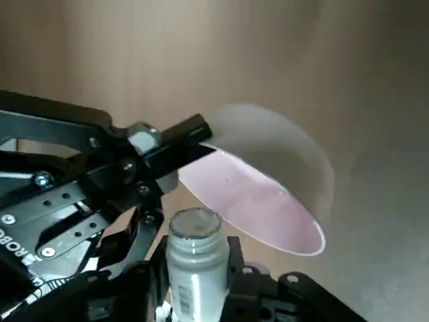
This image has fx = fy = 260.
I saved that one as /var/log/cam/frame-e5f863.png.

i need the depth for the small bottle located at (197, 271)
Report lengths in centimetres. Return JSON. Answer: {"result_cm": 12}
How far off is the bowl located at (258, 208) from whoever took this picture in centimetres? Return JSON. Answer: {"result_cm": 23}
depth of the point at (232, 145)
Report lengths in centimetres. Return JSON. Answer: {"result_cm": 13}
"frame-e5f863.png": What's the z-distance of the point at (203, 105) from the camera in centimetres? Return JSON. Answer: {"result_cm": 36}
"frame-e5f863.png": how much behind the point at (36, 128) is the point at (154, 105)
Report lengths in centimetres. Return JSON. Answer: {"result_cm": 29}
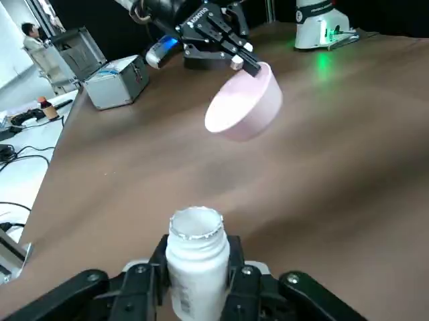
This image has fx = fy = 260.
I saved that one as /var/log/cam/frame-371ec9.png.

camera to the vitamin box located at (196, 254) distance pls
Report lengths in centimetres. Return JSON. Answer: {"result_cm": 12}
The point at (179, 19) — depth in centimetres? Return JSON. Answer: {"result_cm": 41}
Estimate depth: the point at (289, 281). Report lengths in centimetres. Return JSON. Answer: {"result_cm": 10}
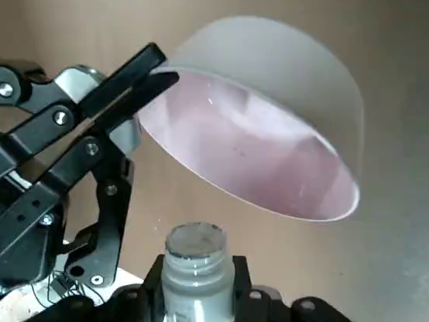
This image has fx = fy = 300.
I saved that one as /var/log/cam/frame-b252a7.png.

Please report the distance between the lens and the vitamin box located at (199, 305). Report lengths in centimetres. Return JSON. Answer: {"result_cm": 12}
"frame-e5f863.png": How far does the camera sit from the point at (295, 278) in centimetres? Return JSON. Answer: {"result_cm": 10}
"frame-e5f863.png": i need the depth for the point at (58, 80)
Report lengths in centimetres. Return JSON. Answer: {"result_cm": 50}
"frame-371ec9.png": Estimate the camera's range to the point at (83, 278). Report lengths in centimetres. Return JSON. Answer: {"result_cm": 10}
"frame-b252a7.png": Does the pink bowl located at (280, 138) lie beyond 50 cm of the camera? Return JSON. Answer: {"result": false}
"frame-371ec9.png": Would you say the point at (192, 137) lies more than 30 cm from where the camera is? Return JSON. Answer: {"result": true}
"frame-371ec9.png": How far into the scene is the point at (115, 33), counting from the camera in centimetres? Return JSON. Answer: {"result_cm": 131}
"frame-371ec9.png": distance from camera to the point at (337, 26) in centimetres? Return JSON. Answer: {"result_cm": 93}
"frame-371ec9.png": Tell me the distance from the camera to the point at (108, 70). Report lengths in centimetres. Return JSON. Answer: {"result_cm": 98}
